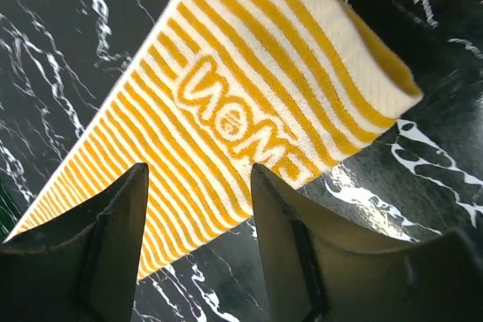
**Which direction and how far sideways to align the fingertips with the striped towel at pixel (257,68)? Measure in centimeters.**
right by 4.0

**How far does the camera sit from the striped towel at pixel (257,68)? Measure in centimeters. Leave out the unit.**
24.4

